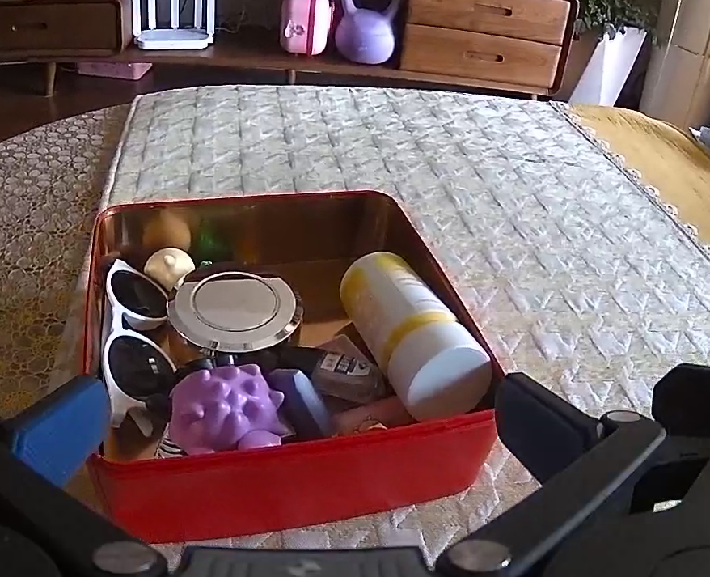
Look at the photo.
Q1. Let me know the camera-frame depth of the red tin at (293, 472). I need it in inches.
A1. 9.0in

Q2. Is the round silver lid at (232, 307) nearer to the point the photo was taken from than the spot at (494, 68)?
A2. Yep

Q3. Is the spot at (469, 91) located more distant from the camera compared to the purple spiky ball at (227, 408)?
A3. Yep

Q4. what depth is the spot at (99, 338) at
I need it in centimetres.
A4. 28.0cm

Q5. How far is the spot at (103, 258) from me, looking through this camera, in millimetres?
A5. 323mm

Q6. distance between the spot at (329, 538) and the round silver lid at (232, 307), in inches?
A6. 5.3in

